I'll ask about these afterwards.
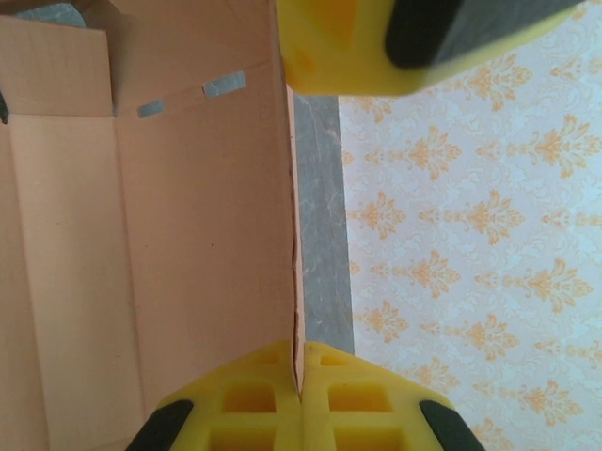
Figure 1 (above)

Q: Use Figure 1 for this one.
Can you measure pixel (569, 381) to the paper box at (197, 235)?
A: Around 448 millimeters, point to point.
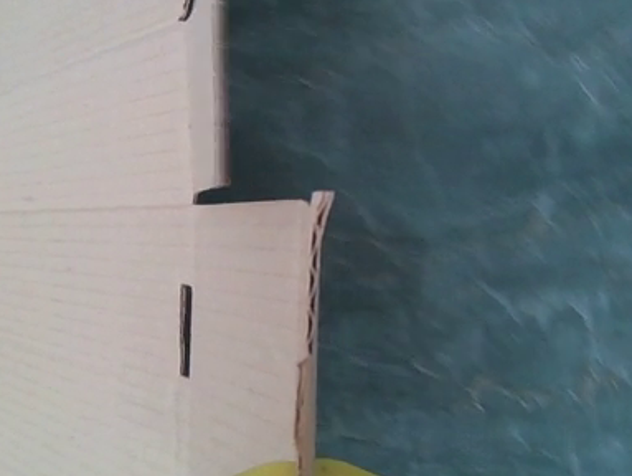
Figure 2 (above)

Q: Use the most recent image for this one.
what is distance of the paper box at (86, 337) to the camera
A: 176 millimeters from the camera.
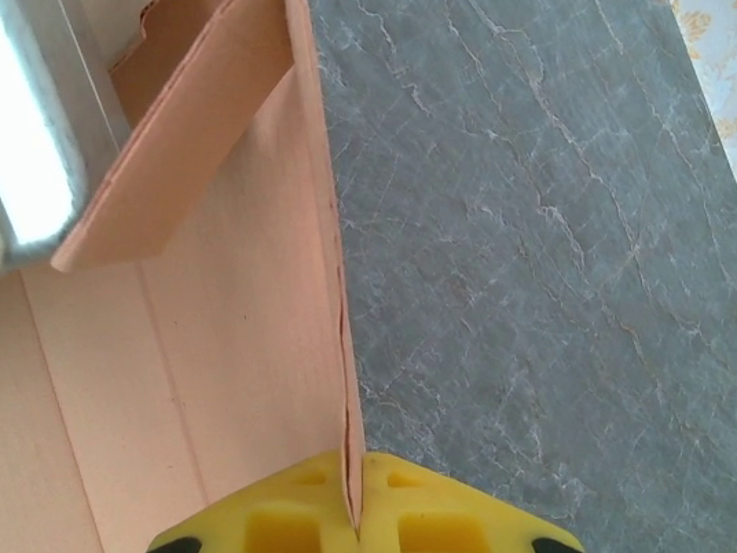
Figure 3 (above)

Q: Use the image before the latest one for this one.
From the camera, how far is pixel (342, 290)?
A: Looks like 207 millimeters.
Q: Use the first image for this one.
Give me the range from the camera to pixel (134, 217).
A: About 181 millimeters from the camera.
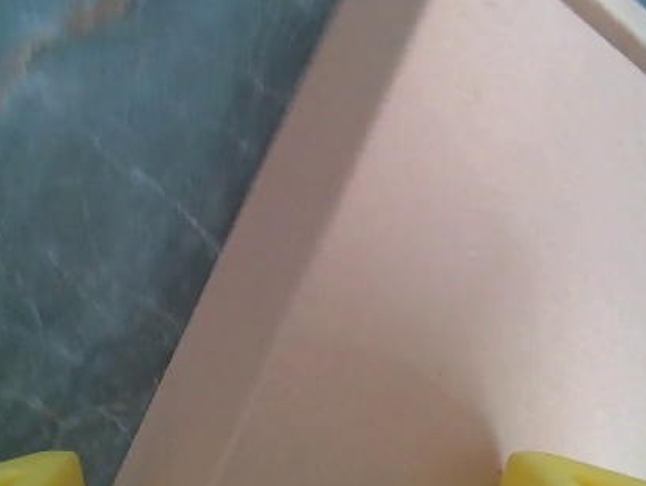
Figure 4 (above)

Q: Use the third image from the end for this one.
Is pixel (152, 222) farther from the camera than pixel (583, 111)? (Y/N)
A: N
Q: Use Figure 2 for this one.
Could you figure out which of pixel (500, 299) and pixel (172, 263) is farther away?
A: Pixel (500, 299) is deeper.
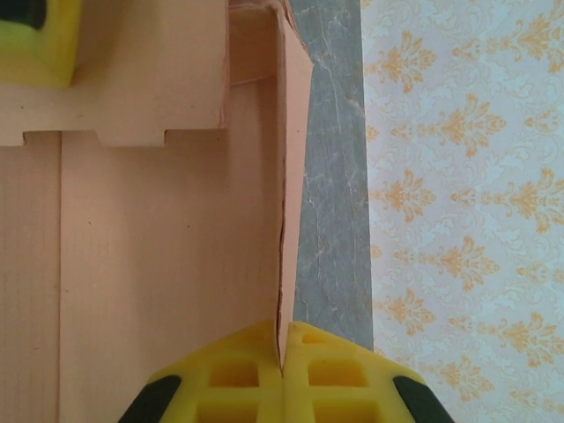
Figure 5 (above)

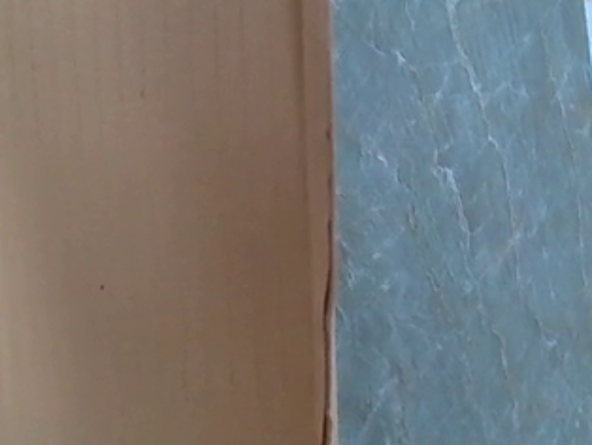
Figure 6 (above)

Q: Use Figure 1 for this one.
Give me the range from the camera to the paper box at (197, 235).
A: Its depth is about 157 millimeters.
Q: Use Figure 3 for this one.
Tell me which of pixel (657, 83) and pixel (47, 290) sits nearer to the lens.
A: Pixel (47, 290) is in front.
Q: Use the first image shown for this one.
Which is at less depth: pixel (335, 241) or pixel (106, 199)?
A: Pixel (106, 199) is closer to the camera.
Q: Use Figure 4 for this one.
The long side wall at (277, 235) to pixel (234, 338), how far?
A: Straight line: 17 millimeters.
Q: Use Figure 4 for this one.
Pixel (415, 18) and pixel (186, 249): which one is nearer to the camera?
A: Pixel (415, 18), it seems.
